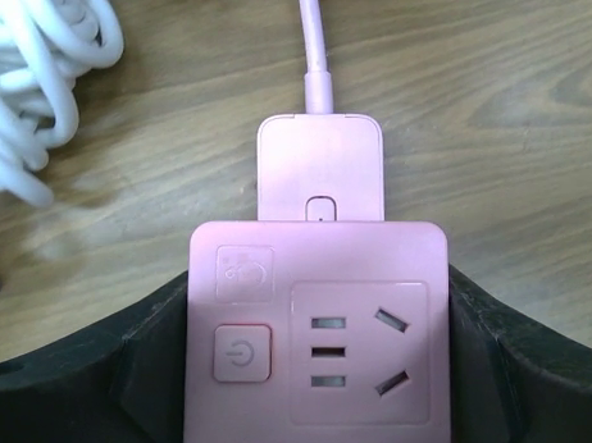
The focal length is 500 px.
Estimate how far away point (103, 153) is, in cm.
19.7
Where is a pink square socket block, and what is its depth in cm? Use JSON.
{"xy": [319, 324], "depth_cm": 11.0}
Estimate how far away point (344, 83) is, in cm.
20.1
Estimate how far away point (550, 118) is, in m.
0.20
